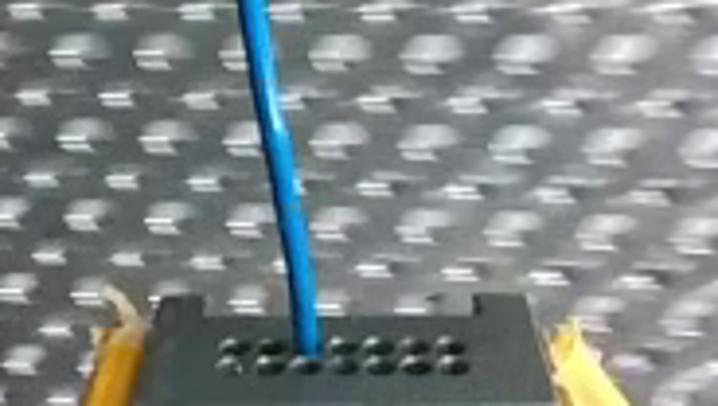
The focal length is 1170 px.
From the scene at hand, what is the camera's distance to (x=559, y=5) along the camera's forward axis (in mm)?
244

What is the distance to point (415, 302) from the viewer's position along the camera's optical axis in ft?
0.896

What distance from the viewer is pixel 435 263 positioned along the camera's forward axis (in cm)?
26.8

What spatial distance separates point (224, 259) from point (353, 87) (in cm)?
5.3

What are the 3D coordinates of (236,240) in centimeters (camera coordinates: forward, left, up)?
(27.4, 2.9, -0.9)

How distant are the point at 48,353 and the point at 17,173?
0.048 meters

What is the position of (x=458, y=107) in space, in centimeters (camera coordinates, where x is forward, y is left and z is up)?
(25.5, -2.2, 2.1)

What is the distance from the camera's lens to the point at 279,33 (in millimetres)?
254

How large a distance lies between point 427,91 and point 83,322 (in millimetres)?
104

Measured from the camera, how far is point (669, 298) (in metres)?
0.264

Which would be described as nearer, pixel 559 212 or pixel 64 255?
pixel 559 212

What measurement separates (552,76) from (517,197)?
28 mm

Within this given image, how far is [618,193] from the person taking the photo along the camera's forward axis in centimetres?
25.7

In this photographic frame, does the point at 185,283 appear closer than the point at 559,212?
No

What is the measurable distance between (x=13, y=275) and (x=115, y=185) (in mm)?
38

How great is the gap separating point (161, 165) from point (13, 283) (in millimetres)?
52

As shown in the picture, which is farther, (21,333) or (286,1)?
(21,333)

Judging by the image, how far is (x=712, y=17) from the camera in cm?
24.0

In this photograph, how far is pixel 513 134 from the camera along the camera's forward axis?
25.5 centimetres

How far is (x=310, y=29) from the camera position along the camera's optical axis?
25.3cm

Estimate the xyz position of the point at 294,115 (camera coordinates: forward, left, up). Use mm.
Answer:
(261, 14, 20)
